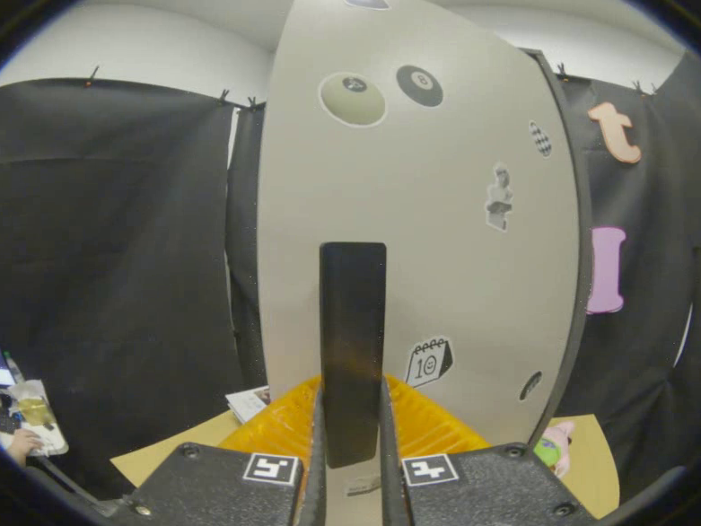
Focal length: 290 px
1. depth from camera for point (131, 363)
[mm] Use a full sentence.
Relative to the camera, point (131, 363) sits at a depth of 844 mm.
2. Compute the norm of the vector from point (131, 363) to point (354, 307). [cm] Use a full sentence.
Point (354, 307) lies at a distance from point (131, 363) of about 119.9 cm.
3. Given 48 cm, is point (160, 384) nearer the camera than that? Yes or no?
No.
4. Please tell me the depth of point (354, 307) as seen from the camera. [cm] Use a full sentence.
From where the picture was taken, point (354, 307) is about 11.8 cm away.
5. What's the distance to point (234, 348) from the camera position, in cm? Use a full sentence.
The distance between the lens and point (234, 348) is 124.9 cm.
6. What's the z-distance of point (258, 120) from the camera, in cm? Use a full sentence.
The camera sees point (258, 120) at a depth of 117.9 cm.
